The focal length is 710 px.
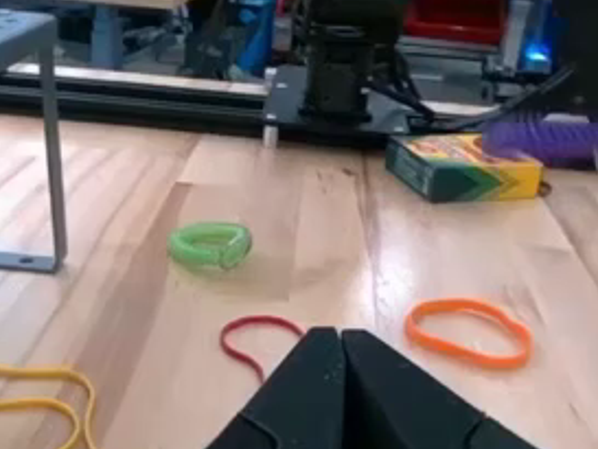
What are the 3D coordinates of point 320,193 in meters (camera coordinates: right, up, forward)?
(0.015, 0.022, 0.524)

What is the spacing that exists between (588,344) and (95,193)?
0.325m

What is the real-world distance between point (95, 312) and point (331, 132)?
1.009ft

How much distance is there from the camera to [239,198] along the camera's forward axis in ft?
1.649

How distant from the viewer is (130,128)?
62.4cm

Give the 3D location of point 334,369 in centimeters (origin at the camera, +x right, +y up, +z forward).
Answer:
(0.4, -1.8, 8.9)

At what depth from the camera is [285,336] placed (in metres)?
0.352

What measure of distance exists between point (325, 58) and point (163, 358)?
13.84 inches

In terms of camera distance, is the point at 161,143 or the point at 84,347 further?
the point at 161,143

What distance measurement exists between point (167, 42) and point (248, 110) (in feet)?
7.212

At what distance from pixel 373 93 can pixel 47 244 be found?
37.4 cm

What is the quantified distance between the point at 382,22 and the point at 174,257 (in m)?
0.278

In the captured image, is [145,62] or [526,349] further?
[145,62]

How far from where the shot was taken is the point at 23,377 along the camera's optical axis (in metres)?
0.305

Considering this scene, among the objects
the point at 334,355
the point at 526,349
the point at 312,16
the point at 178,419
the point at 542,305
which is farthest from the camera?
the point at 312,16

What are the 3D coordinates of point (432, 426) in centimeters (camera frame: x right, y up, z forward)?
(1.4, -2.1, 7.3)

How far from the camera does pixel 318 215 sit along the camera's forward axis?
487 mm

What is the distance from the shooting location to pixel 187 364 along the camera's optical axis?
1.063 ft

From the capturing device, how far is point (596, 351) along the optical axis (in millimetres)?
366

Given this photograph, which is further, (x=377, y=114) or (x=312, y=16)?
(x=377, y=114)

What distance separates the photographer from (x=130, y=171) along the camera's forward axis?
53.3cm

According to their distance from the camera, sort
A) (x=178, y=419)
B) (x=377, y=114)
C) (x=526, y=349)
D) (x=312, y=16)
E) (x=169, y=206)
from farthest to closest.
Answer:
(x=377, y=114) > (x=312, y=16) > (x=169, y=206) > (x=526, y=349) > (x=178, y=419)

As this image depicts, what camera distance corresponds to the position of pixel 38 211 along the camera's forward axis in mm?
454
